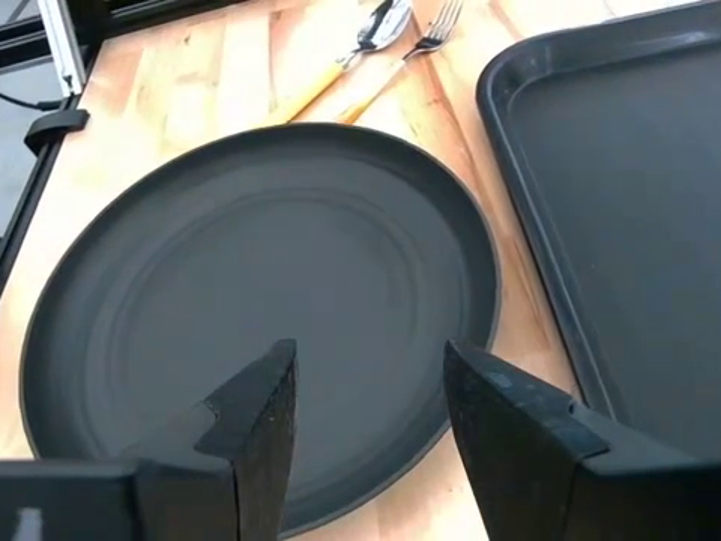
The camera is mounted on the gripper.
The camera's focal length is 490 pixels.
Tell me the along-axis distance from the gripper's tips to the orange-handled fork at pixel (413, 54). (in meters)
0.352 meters or so.
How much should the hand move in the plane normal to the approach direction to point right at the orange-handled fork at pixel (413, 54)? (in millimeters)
You'd move 58 millimeters right and 85 millimeters up.
